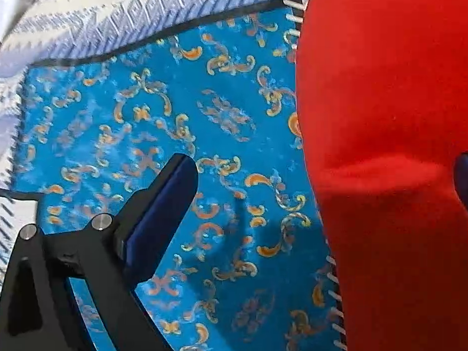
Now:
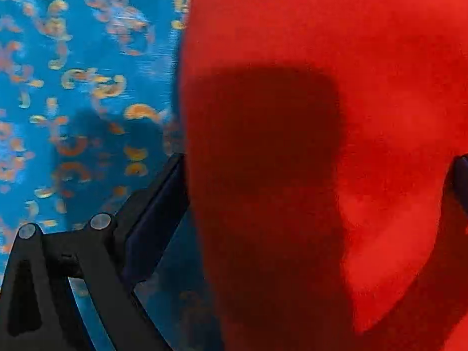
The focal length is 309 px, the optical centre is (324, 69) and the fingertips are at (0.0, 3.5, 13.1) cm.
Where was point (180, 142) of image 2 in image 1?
[288, 197]
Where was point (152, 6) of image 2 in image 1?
[249, 104]
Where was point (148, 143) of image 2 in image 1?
[265, 201]
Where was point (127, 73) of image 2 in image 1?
[241, 154]
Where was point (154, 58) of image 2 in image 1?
[260, 140]
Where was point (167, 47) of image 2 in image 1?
[267, 130]
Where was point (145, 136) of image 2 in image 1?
[261, 197]
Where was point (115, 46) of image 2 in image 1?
[230, 137]
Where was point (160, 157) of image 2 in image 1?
[275, 209]
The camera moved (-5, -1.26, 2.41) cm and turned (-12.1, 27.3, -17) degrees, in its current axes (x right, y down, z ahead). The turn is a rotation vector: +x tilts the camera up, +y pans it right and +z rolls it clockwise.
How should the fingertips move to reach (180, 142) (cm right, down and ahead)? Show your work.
In image 1: (288, 197)
Lens distortion: too large to triangulate
Depth ≈ 12.7 cm
Right of the camera ≈ -6.6 cm
Down from the camera ≈ 3.4 cm
Offset = (right, down, depth) − fingertips = (-6.6, 3.4, 12.7) − (0.0, 3.5, 13.1) = (-6.6, -0.1, -0.4) cm
Between the fingers? no
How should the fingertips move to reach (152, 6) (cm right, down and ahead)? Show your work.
In image 1: (249, 104)
Lens distortion: too large to triangulate
Depth ≈ 12.1 cm
Right of the camera ≈ -7.7 cm
Down from the camera ≈ -2.8 cm
Offset = (right, down, depth) − fingertips = (-7.7, -2.8, 12.1) − (0.0, 3.5, 13.1) = (-7.7, -6.3, -1.0) cm
Between the fingers? no
